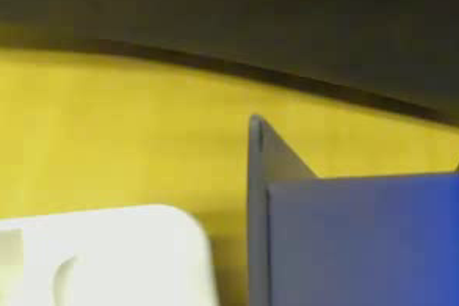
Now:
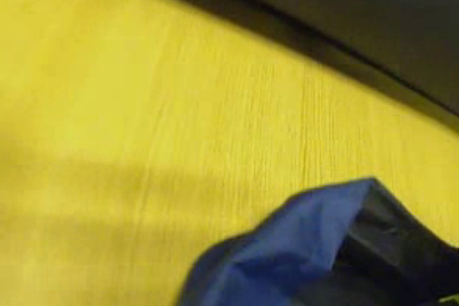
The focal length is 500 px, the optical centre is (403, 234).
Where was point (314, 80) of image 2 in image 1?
[434, 135]
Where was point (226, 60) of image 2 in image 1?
[365, 136]
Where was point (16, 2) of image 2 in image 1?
[194, 124]
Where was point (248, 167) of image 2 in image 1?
hidden
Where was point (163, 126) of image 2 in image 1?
hidden
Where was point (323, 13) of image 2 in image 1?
[432, 96]
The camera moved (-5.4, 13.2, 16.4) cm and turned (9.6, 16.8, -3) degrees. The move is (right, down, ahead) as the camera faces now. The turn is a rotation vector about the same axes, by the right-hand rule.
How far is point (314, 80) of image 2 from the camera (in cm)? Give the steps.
In image 1: (434, 135)
Lens distortion: too large to triangulate
Depth ≈ 47.2 cm
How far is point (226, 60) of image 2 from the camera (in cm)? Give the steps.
In image 1: (365, 136)
Lens distortion: too large to triangulate
Depth ≈ 40.1 cm
